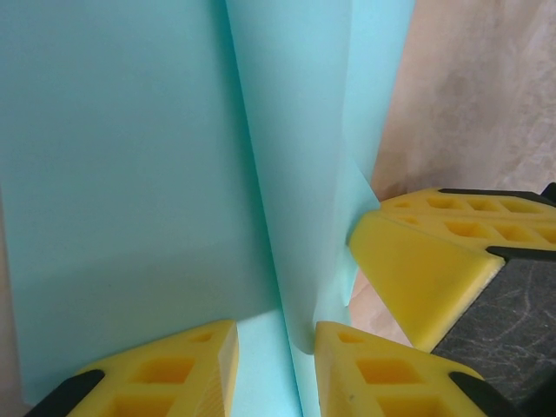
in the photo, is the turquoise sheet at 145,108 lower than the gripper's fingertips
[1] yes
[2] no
2
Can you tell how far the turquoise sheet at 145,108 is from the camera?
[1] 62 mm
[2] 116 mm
1
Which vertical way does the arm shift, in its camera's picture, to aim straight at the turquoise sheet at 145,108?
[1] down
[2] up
2
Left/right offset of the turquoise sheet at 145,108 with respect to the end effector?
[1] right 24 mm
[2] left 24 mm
2
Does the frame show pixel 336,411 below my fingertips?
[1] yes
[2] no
1
